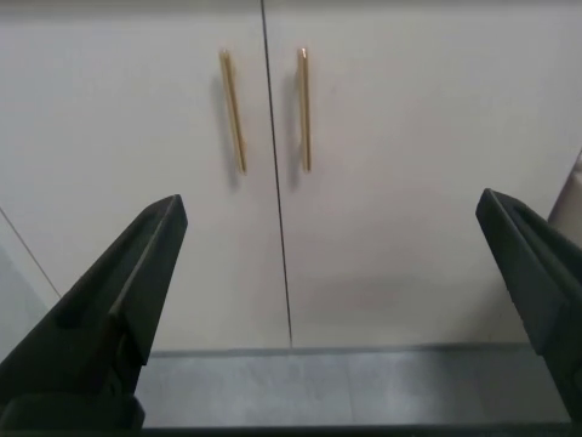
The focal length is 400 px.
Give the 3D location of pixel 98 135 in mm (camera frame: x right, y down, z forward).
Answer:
(-218, -94, 457)

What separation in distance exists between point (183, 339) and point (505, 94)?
2.063 feet

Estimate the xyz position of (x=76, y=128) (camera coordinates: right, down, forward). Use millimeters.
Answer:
(-240, -102, 452)

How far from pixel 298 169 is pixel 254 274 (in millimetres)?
201

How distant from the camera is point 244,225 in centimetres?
54.4

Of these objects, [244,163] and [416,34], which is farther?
[244,163]

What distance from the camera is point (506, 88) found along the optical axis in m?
0.42

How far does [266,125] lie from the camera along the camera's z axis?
44.9 cm

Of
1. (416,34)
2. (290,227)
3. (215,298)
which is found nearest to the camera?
(416,34)

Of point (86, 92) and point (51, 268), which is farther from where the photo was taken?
point (51, 268)

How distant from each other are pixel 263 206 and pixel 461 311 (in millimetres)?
414

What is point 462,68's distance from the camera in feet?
1.34

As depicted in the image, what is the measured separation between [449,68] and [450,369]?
25.05 inches

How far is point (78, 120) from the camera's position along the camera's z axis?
44.6 centimetres

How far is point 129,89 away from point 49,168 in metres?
0.16

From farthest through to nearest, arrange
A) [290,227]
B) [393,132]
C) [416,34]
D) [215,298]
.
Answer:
1. [215,298]
2. [290,227]
3. [393,132]
4. [416,34]

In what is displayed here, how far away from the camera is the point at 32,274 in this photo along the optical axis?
0.60 meters

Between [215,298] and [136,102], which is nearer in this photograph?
[136,102]

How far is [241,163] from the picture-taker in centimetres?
47.5

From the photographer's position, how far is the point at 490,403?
29.85 inches

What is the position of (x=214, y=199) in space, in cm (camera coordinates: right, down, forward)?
(-9.9, -2.4, 51.6)

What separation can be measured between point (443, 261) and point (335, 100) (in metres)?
0.32

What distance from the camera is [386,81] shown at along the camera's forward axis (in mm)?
417
